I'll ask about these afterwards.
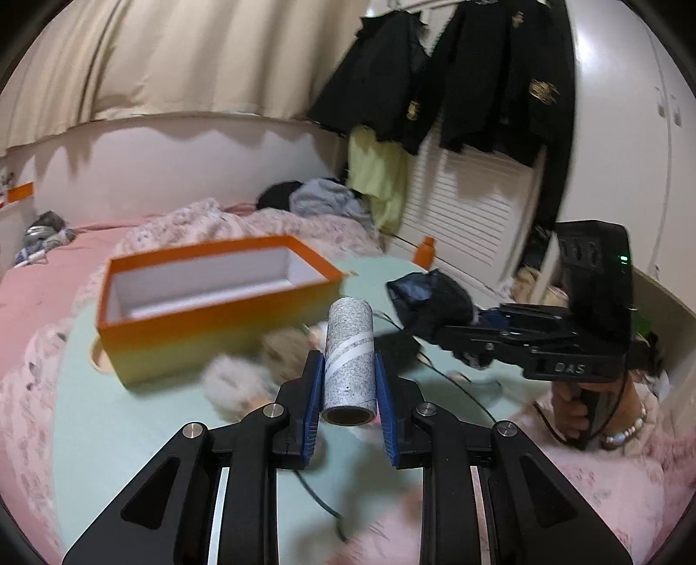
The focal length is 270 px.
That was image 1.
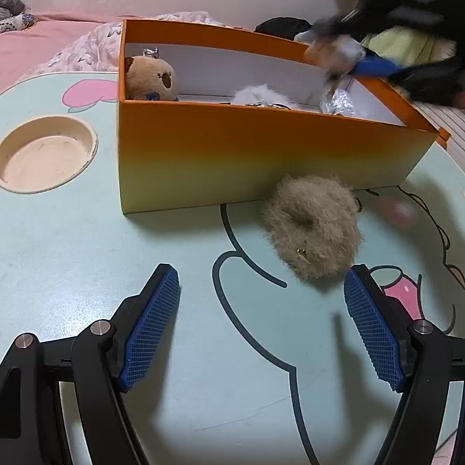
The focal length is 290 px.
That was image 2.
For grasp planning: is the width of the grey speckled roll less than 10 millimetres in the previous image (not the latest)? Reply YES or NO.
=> NO
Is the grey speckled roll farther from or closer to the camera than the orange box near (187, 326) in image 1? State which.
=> closer
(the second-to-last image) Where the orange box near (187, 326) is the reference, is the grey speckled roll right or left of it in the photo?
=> right
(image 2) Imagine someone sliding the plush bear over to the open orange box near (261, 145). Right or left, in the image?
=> right
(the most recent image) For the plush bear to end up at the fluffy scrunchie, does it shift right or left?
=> right
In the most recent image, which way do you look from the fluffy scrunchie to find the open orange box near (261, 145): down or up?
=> up
